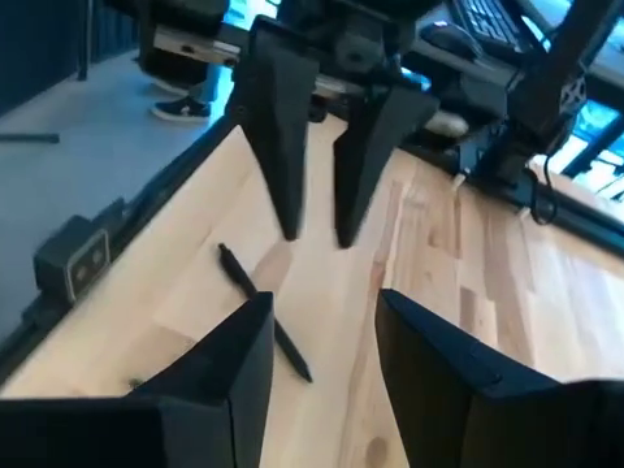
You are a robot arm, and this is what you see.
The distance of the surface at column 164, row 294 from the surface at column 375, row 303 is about 20.0cm.
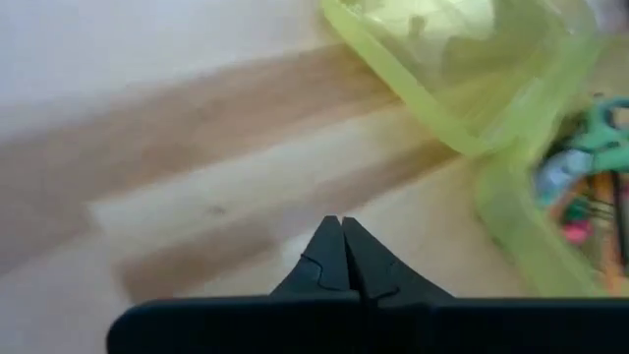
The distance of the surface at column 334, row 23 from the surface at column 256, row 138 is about 9.2cm.
